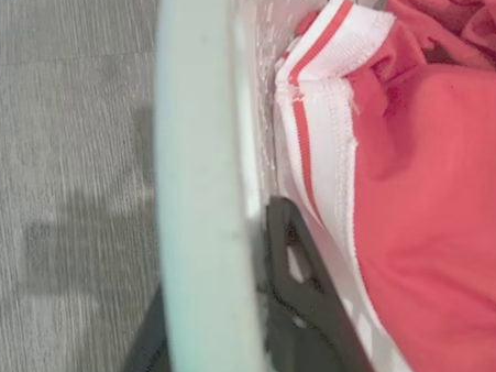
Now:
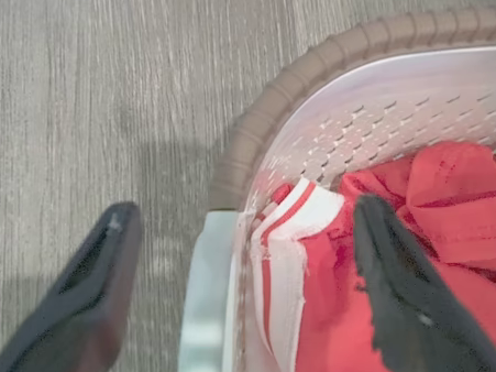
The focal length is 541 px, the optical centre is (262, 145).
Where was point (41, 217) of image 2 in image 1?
out of view
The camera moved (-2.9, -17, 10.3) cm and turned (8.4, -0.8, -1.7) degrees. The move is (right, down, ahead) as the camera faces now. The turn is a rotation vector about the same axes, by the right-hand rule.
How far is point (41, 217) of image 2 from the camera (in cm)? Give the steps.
Match in image 1: out of view, so can't triangulate
Depth by eye ≈ 28.2 cm
